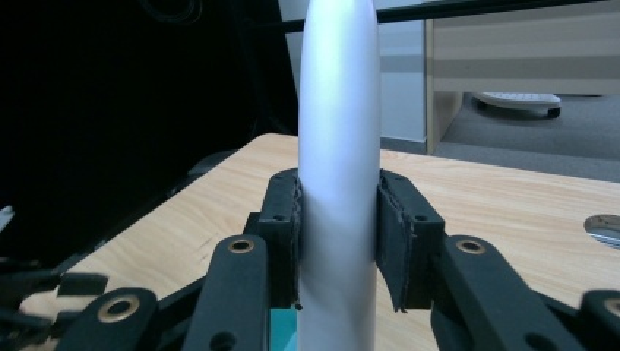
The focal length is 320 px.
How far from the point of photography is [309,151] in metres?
0.091

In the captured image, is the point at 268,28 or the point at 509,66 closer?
the point at 509,66

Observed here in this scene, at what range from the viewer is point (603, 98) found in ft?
5.571

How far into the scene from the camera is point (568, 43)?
1.088 meters

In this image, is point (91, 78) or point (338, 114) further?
point (91, 78)

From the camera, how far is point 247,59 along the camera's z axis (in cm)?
139.0

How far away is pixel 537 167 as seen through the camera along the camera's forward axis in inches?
52.36

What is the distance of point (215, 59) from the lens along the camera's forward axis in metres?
1.376

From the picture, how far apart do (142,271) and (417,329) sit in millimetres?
322

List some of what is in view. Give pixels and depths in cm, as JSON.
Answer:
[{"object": "toothbrush", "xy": [337, 176], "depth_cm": 8.8}]

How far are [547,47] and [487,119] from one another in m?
0.653

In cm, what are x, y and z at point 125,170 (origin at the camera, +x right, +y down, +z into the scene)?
(-66.6, -1.7, 114.3)

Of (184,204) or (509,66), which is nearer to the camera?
(184,204)

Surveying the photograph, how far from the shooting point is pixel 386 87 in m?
1.476

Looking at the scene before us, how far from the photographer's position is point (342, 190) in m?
0.089

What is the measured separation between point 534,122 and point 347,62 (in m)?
1.948

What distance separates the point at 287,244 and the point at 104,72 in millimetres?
1224

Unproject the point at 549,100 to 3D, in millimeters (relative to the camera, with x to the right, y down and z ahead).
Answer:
(1216, -381, 1600)
